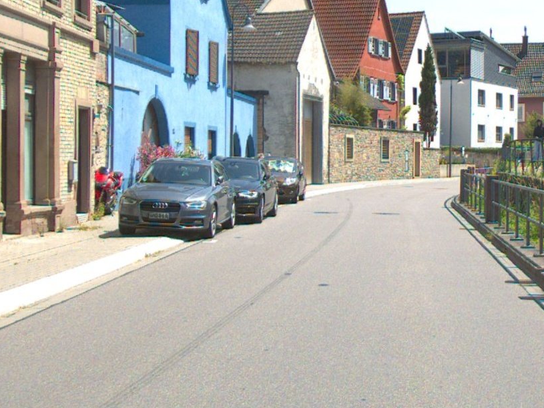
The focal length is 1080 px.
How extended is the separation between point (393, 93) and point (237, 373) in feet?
212

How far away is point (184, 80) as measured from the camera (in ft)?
118

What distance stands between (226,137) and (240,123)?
3.44 metres

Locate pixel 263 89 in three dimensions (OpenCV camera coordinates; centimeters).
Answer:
(-38, -510, 5040)

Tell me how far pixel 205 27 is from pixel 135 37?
856 centimetres

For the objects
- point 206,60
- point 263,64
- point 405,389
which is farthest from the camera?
point 263,64

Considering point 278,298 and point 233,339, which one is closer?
point 233,339

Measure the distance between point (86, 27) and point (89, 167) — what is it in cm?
295

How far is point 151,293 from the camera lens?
42.8ft

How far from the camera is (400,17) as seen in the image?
3053 inches

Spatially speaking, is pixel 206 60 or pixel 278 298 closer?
pixel 278 298

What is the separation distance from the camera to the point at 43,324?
10706 millimetres

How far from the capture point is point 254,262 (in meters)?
16.9

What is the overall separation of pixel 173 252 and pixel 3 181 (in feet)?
11.1

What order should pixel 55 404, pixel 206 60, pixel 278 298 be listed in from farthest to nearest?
pixel 206 60 > pixel 278 298 > pixel 55 404

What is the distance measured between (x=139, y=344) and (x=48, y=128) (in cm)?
1296

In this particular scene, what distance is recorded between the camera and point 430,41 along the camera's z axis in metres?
78.3

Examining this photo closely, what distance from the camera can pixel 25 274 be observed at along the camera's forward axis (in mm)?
14615

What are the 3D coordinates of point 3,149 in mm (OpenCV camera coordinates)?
(-4658, -900, 19414)

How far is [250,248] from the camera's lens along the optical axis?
19.4 m

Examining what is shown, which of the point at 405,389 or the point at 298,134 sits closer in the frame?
the point at 405,389

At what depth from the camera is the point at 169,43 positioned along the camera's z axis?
34219 millimetres

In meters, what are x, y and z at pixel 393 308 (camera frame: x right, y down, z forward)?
(1.35, 1.11, 11.96)
